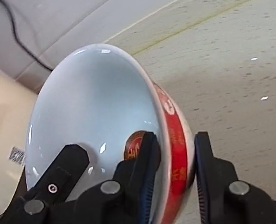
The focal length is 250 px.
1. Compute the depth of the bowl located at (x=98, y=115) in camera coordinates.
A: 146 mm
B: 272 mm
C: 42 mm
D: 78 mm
A
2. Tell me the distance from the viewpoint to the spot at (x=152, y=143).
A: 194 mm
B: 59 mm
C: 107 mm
C
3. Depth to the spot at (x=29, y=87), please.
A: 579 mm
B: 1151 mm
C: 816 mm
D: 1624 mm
A
